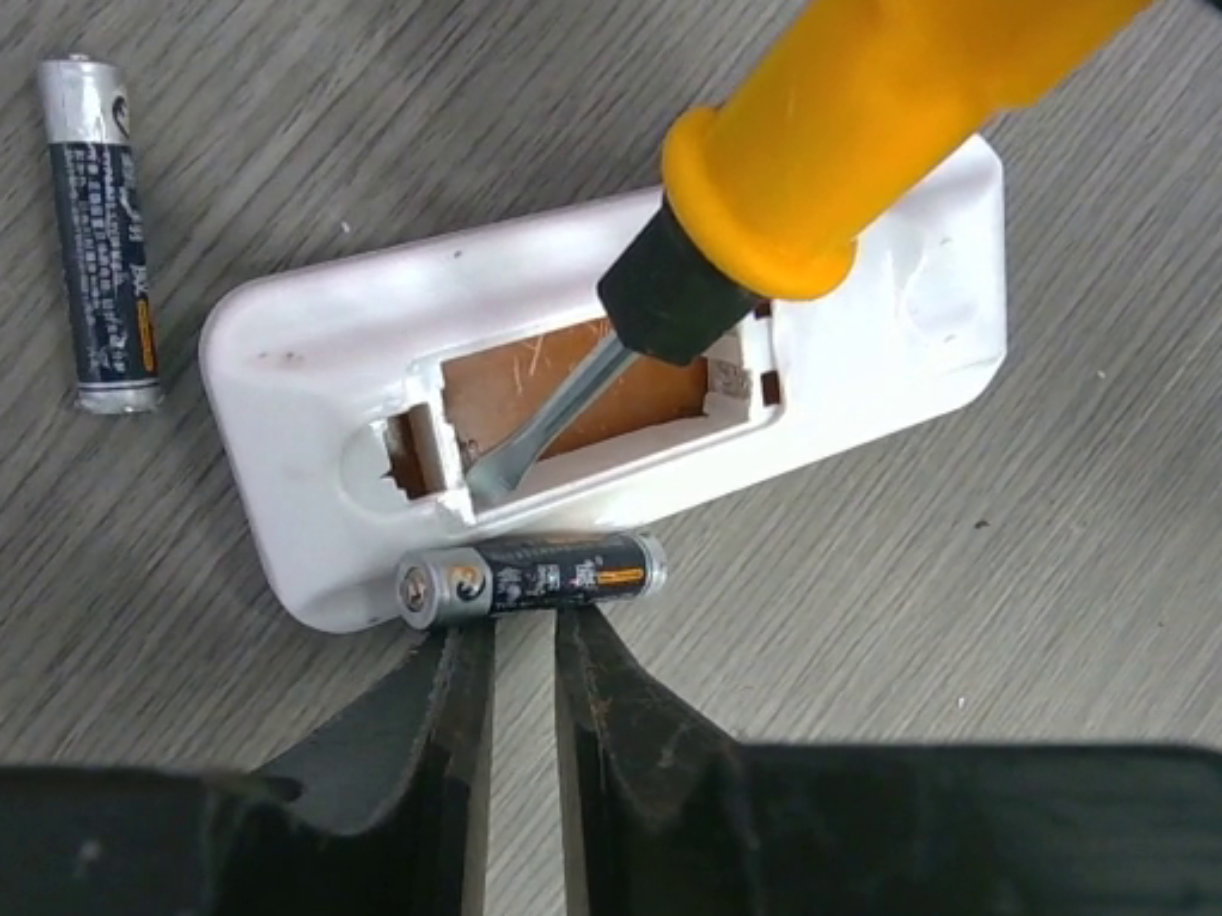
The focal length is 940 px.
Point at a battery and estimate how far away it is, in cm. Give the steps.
Pixel: (101, 237)
Edge pixels: (79, 57), (122, 413)
Size in pixels = √((122 - 79)² + (413 - 57)²) = 359 px
True size ≈ 4.3 cm
Depth = focal length × true size / size in pixels = 940 × 4.3 / 359 = 11.3 cm
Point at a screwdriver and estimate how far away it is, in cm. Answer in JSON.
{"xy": [957, 17], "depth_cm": 5.3}
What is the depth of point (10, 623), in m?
0.127
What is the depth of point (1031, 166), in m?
0.180
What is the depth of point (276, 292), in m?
0.116
